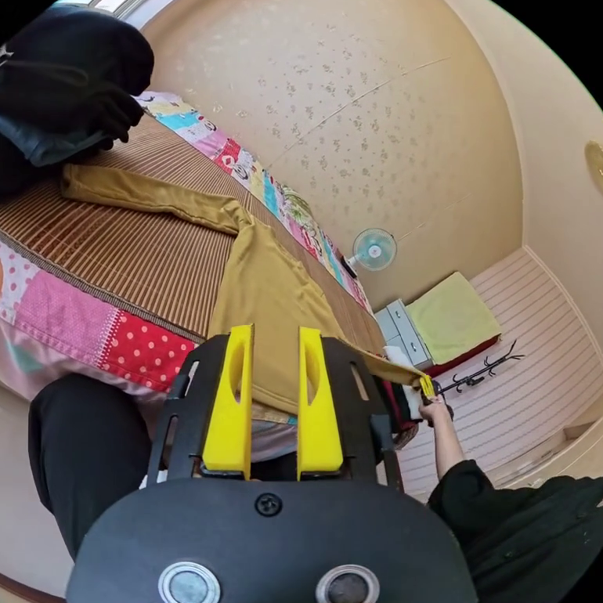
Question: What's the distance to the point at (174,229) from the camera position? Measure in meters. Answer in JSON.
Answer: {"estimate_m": 0.511}

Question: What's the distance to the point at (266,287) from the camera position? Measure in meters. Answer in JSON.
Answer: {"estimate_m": 0.706}

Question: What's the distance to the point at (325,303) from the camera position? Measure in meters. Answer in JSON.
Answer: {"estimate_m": 1.032}

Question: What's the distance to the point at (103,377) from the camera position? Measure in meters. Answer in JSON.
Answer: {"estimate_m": 0.254}

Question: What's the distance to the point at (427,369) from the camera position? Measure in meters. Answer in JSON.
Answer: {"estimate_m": 2.769}

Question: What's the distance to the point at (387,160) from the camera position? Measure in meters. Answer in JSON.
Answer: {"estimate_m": 2.013}

